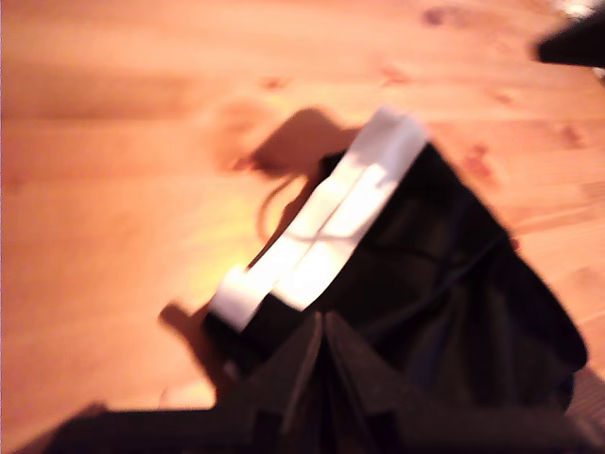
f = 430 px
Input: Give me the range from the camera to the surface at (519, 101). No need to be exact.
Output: 55cm
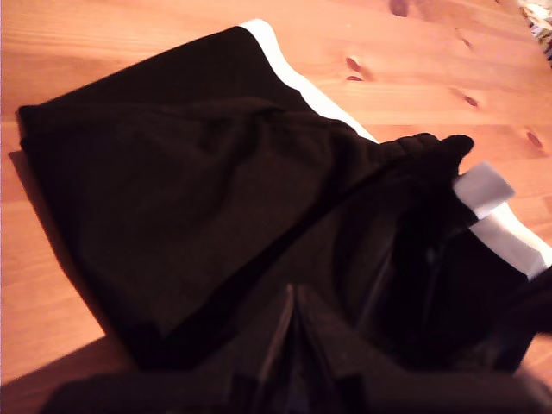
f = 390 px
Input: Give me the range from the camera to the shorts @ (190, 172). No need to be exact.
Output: 25cm
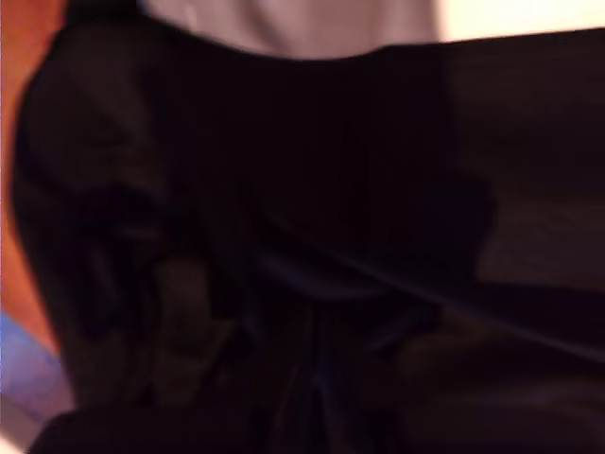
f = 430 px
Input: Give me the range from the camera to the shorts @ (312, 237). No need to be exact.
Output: 16cm
